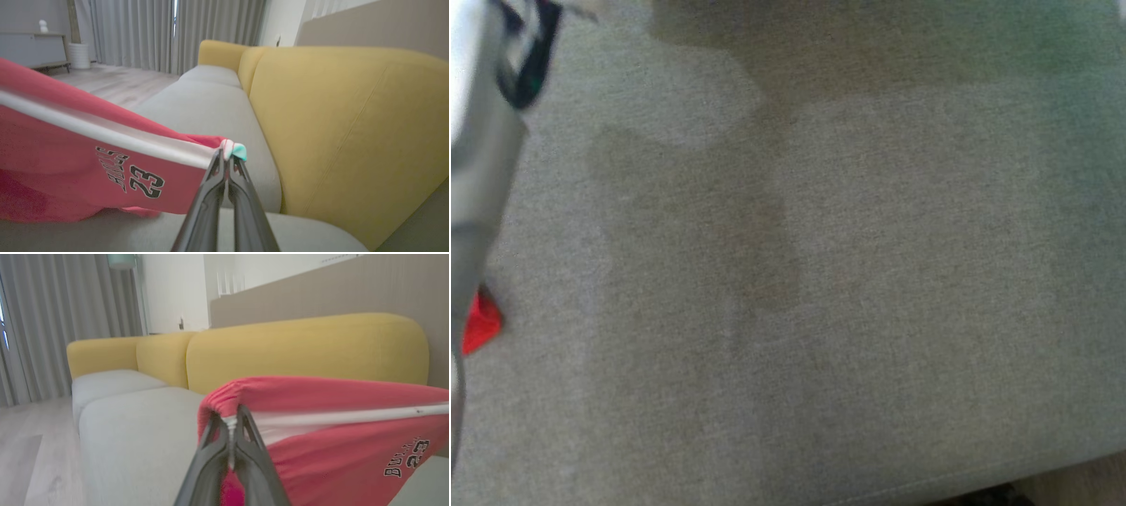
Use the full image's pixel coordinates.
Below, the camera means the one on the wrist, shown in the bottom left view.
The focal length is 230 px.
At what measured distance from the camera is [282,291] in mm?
1144

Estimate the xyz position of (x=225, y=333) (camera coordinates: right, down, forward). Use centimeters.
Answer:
(0.6, -22.1, 112.3)

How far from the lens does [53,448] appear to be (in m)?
1.435

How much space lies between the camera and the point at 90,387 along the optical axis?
4.986ft

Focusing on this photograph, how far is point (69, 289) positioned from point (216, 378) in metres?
2.637

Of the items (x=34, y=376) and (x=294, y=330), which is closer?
(x=294, y=330)

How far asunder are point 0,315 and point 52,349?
57.0 cm

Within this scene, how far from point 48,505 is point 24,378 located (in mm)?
2381

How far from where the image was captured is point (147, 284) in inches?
107.59

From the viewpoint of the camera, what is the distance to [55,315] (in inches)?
108.20

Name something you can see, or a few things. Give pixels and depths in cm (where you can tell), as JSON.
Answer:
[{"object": "garment", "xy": [335, 458]}, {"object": "grey seat cushions", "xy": [134, 439], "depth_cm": 64.9}, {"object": "floor lamp", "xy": [121, 257], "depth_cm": 256.2}]

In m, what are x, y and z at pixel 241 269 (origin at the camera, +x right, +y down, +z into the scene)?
(0.125, -0.818, 1.765)

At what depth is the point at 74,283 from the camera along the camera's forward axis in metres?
2.816

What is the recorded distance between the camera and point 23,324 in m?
2.593

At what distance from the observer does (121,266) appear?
8.809ft

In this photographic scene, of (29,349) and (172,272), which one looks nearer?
(172,272)

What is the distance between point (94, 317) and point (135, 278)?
0.732 meters

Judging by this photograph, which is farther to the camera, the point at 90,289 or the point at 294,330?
the point at 90,289
